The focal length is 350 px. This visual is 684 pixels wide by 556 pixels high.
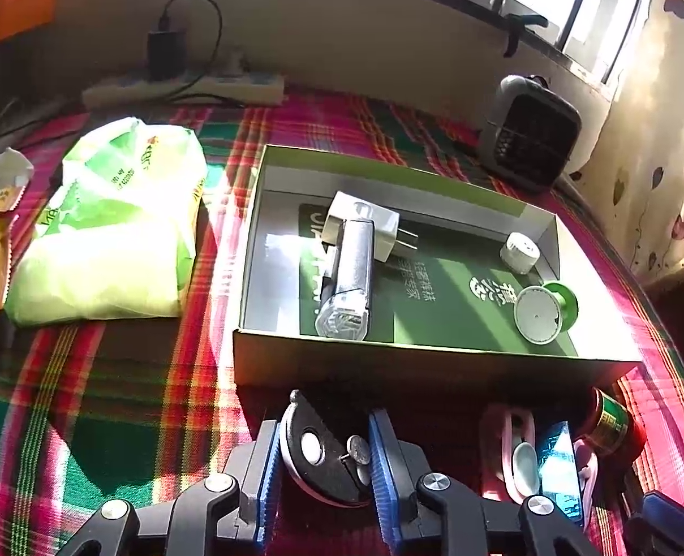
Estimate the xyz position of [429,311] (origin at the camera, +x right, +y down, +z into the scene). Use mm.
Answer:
(47, 18, 183)

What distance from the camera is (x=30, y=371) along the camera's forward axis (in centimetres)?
10.4

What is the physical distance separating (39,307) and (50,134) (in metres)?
0.29

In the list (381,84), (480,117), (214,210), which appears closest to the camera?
(214,210)

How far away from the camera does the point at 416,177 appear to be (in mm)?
233

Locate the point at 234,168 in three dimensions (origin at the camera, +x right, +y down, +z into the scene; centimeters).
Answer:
(-7.9, -8.5, 24.6)

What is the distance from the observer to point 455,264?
22.1cm

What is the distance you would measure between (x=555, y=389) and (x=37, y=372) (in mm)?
261

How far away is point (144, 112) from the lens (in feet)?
0.98

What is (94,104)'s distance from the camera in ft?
1.00

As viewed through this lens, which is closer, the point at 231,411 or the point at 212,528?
the point at 212,528

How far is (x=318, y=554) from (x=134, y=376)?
0.325 feet

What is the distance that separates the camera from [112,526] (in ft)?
0.16

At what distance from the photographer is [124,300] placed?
0.12 metres

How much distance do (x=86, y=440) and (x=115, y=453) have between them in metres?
0.01

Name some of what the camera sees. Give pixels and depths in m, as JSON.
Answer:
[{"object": "white cap", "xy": [519, 252], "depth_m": 0.227}, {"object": "open green box", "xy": [438, 362], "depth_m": 0.127}, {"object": "black-and-white disc", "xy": [325, 458], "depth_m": 0.093}, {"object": "blue case", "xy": [559, 463], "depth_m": 0.111}, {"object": "white plug", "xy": [382, 227], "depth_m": 0.192}, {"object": "green spool", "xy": [544, 309], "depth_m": 0.178}]

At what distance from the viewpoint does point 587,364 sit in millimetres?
147

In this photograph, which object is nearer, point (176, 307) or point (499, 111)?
point (176, 307)
